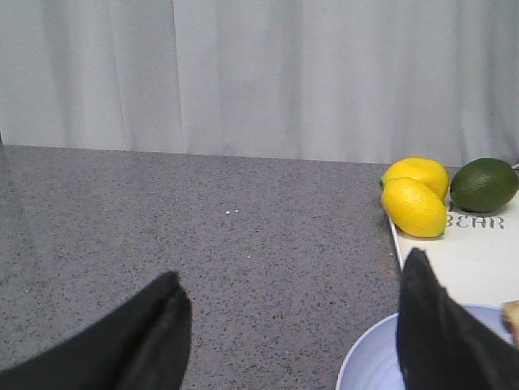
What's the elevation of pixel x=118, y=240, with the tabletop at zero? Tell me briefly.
Its height is 0.0 in.
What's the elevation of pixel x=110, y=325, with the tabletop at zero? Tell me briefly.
It's 9.4 in up.
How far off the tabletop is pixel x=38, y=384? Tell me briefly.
Its height is 9.5 in.
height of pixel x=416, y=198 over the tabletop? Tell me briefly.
It's 2.1 in up.
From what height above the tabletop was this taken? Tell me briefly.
It's 11.7 in up.
